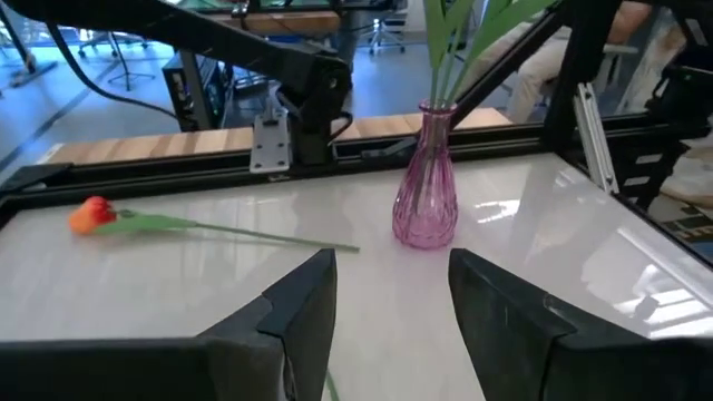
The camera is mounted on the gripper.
Do I correct left or right to get aligned with the green stem seen at <295, 240>? Answer in a sentence.
In the photo, the green stem seen at <295, 240> is found to the left of the gripper.
What's the left-right separation from the fingertips to the pink vase seen at <425, 221>? Answer in a sentence.
Lining my fingers up with the pink vase seen at <425, 221> takes a sideways move of 2.0 in right.
Please report the distance between the fingertips and the orange tulip seen at <95, 213>. Answer in a sentence.
From the end effector fingertips to the orange tulip seen at <95, 213> it is 15.7 in.
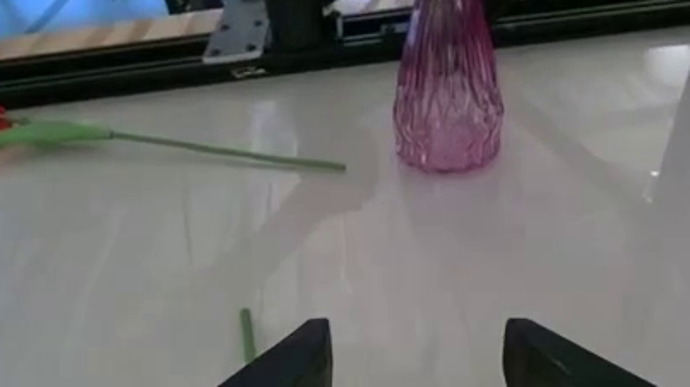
Do I correct left or right to get aligned with the pink vase seen at <447, 113>? Answer in a sentence.
In the photo, the pink vase seen at <447, 113> is found to the right of the gripper.
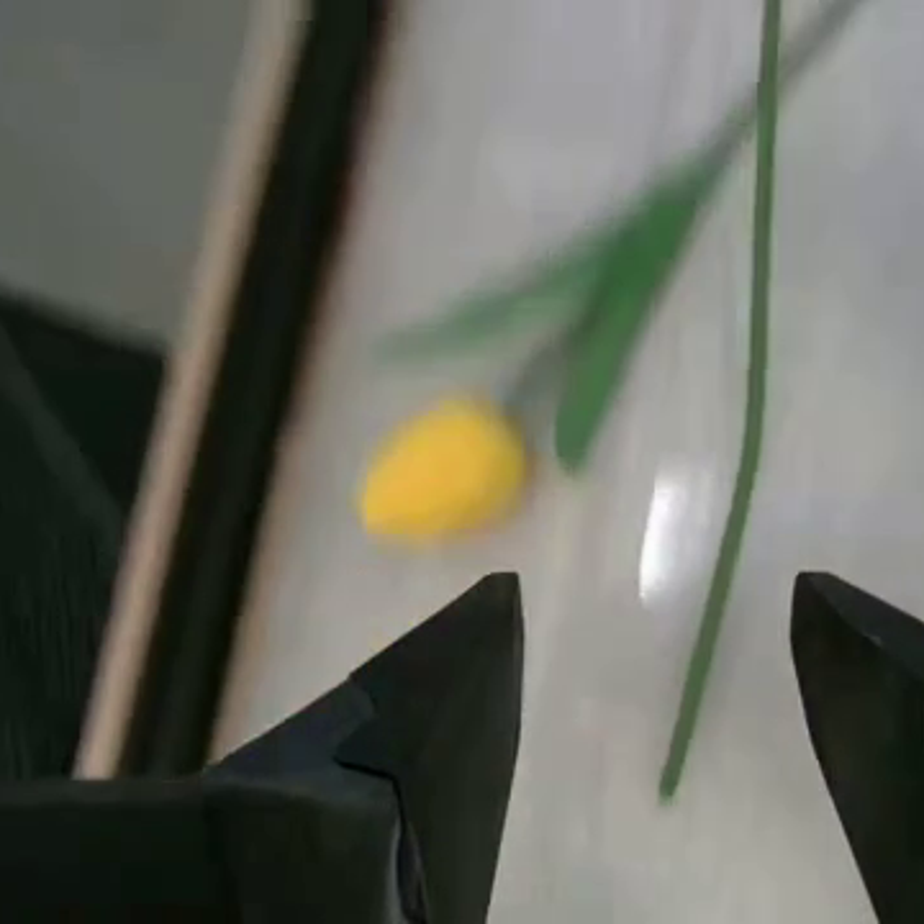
Do I correct left or right to get aligned with the green stem seen at <701, 663>? Answer in a sentence.
In the photo, the green stem seen at <701, 663> is found to the right of the gripper.
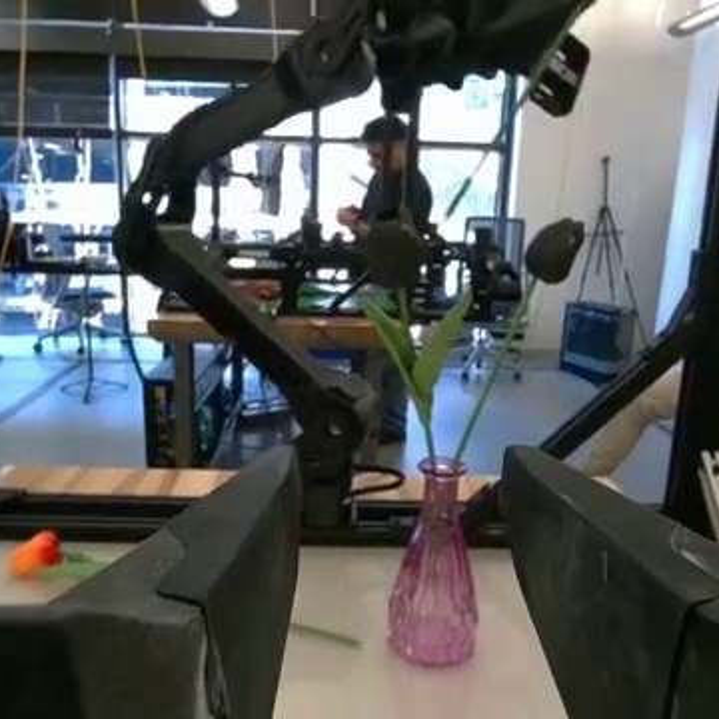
Do I correct left or right to get aligned with the pink vase seen at <436, 598>? Answer in a sentence.
In the photo, the pink vase seen at <436, 598> is found to the right of the gripper.
